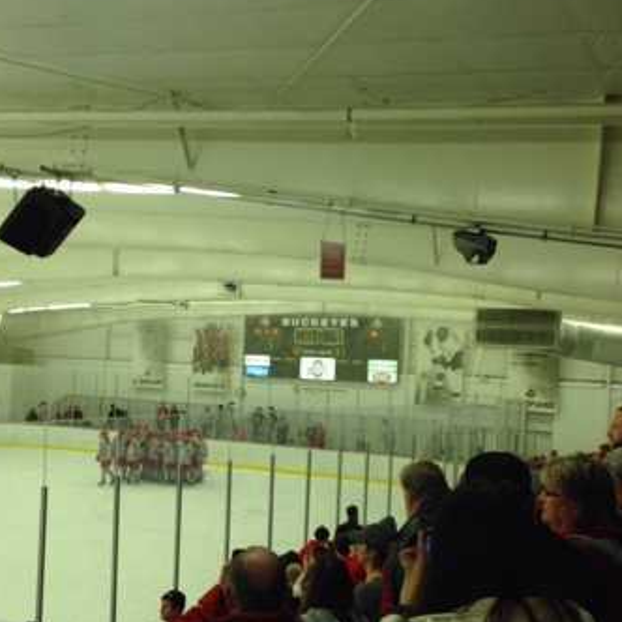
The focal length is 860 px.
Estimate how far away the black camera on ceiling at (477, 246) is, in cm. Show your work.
Endpoints: (452, 243), (497, 243)
Actual span ≈ 35.3 cm
Apparent span = 497 − 452 = 45 px
Depth = focal length × actual span ÷ apparent span = 860 × 35.3 ÷ 45 = 674.6 cm
